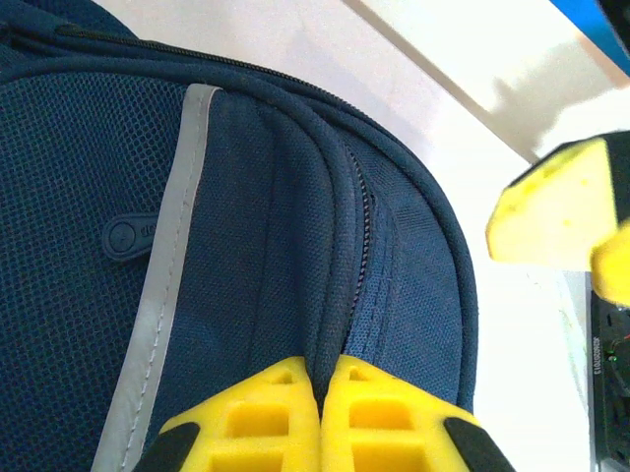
Input: Depth reading at the spot at pixel x=311, y=284, in cm? Format: JSON
Output: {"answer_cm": 9.2}
Input: Camera-to-spot at pixel x=258, y=233 range, in cm? Format: JSON
Output: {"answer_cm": 11.7}
Input: What's the camera depth reading for the spot at pixel x=406, y=285, in cm? Format: JSON
Output: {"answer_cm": 11.3}
Input: Estimate depth: the spot at pixel x=468, y=108. Give it in cm. Format: JSON
Output: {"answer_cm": 57.8}
Input: What is the distance between the camera and the spot at pixel x=577, y=22, in cm? Format: JSON
Output: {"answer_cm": 48.0}
Input: Tell me how far into the scene the spot at pixel x=433, y=384 sits, measured from the camera. Give it in cm. Format: JSON
Output: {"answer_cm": 11.4}
